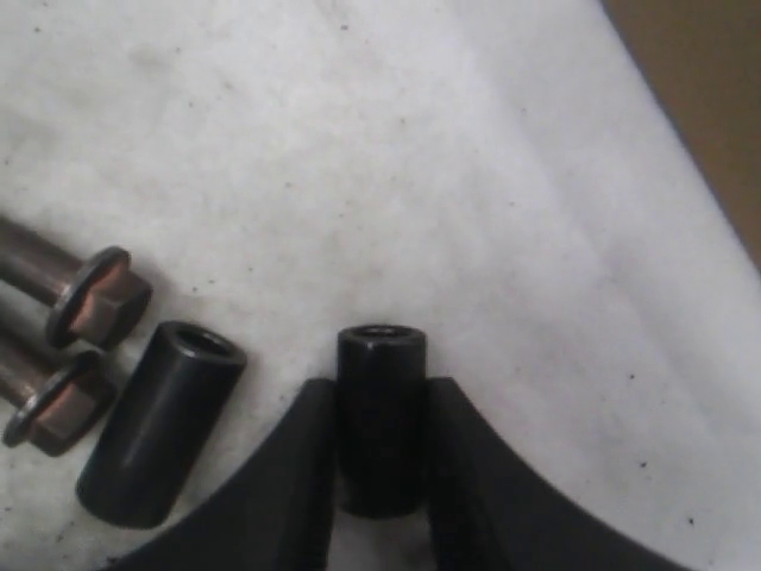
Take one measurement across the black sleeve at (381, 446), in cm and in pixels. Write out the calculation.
Real size ≈ 3.5 cm
Endpoints: (381, 325), (381, 518)
Size in pixels = 518 − 325 = 193 px
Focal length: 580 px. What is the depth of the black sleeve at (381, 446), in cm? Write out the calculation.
Distance = focal length × real size ÷ size in pixels = 580 × 3.5 ÷ 193 = 10.5 cm
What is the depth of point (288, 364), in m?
0.123
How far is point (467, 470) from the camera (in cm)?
8.3
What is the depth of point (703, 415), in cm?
13.8
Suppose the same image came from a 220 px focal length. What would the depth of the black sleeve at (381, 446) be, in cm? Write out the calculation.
Distance = focal length × real size ÷ size in pixels = 220 × 3.5 ÷ 193 = 4.0 cm
